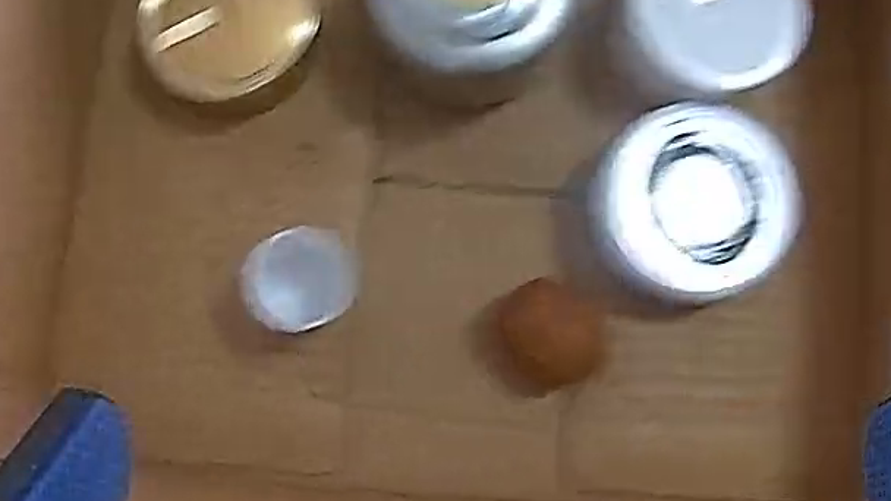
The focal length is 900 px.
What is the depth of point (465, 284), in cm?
33.1
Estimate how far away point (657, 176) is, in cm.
31.4
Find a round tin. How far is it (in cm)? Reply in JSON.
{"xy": [690, 199], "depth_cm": 31.3}
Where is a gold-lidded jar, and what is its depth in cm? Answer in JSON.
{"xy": [230, 21], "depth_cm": 31.6}
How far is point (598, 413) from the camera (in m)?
0.323
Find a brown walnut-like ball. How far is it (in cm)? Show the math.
Pixel: (553, 331)
Endpoints: (502, 365), (599, 305)
Apparent size = sqrt((599 - 502)^2 + (365 - 305)^2) = 114 px
Actual size: about 4.1 cm
Distance from the camera = focal length * actual size / apparent size = 900 * 4.1 / 114 = 32.4 cm
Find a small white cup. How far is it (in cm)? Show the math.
Pixel: (299, 280)
Endpoints: (242, 299), (356, 261)
Apparent size = sqrt((356 - 242)^2 + (299 - 261)^2) = 120 px
Actual size: about 3.9 cm
Distance from the camera = focal length * actual size / apparent size = 900 * 3.9 / 120 = 29.2 cm
